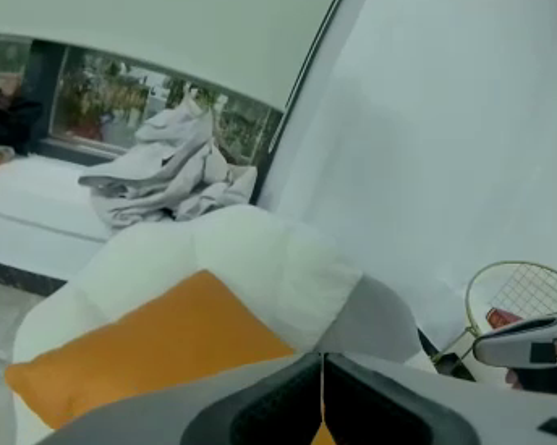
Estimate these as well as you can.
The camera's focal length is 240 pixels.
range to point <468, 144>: 30.4 in
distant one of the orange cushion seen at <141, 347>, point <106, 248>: point <106, 248>
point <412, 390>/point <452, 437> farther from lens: point <412, 390>
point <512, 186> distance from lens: 33.9 in
